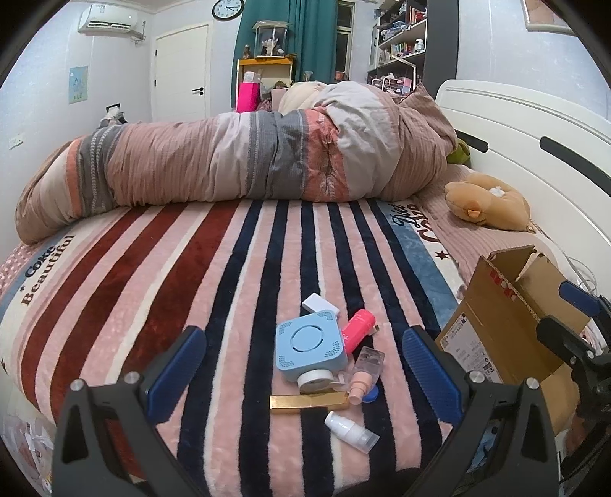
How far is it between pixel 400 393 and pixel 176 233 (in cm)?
52.5

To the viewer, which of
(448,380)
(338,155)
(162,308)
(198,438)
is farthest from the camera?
(338,155)

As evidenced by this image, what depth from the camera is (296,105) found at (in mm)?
1611

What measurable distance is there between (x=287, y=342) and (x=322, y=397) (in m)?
0.08

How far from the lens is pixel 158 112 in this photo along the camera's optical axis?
2.31 m

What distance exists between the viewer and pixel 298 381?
0.781ft

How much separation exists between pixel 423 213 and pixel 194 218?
647mm

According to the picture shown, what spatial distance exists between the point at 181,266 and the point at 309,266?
242mm

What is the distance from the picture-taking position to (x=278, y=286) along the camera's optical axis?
0.38m

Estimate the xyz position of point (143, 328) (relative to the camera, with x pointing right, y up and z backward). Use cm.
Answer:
(-24.0, -10.4, -27.7)

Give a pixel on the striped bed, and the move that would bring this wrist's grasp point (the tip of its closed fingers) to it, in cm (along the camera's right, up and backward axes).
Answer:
(214, 275), offset (-15.7, 0.4, -25.7)

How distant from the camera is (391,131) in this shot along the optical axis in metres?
0.50

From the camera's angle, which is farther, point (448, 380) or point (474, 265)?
point (474, 265)

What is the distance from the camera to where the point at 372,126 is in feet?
1.62

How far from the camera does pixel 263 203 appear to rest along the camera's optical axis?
0.62 metres

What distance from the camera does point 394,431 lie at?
0.20 meters

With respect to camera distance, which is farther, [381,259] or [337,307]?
[381,259]

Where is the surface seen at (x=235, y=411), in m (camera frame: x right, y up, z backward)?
(-0.077, -0.173, -0.214)
